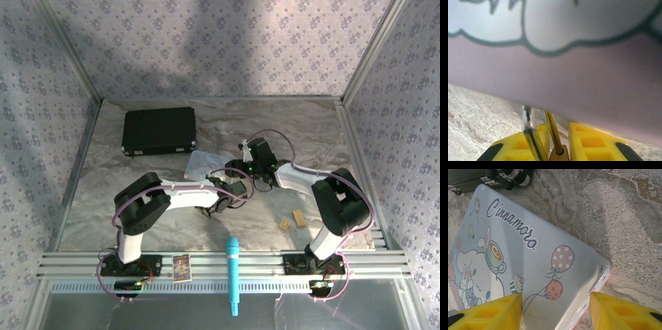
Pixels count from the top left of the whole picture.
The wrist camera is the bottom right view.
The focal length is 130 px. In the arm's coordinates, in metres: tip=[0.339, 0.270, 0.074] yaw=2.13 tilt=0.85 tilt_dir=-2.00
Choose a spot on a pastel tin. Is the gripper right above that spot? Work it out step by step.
Pastel tin: pixel (514, 252)
Where the gripper would land: (557, 298)
Offset right in the picture: about -0.033 m
Offset up in the picture: about 0.035 m
Picture right, in the arm's axes = (cos(yaw), sin(yaw)) = (cos(2.13), sin(2.13)) = (-0.531, 0.848)
Picture up, in the arm's axes = (-sin(yaw), cos(yaw)) = (-0.848, -0.531)
Move = offset right * picture right + offset up * picture up = -0.033 * (-0.531, 0.848) + 0.035 * (-0.848, -0.531) = (-0.012, -0.047) m
Target = tip + move = (0.339, 0.270) + (-0.012, -0.047) = (0.327, 0.223) m
Distance to move = sqrt((-0.012)^2 + (-0.047)^2) = 0.049 m
Lined up (within 0.02 m)? 0.049 >= 0.02, so no
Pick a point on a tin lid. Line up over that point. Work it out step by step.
Tin lid: pixel (531, 269)
Where the gripper would land: (557, 298)
Offset right in the picture: about -0.014 m
Offset up in the picture: about 0.021 m
Picture right, in the arm's axes = (cos(yaw), sin(yaw)) = (cos(2.13), sin(2.13)) = (-0.531, 0.848)
Picture up, in the arm's axes = (-sin(yaw), cos(yaw)) = (-0.848, -0.531)
Move = offset right * picture right + offset up * picture up = -0.014 * (-0.531, 0.848) + 0.021 * (-0.848, -0.531) = (-0.010, -0.023) m
Target = tip + move = (0.339, 0.270) + (-0.010, -0.023) = (0.329, 0.247) m
Distance to move = sqrt((-0.010)^2 + (-0.023)^2) = 0.025 m
Lined up to begin with (within 0.02 m)? 0.025 >= 0.02, so no
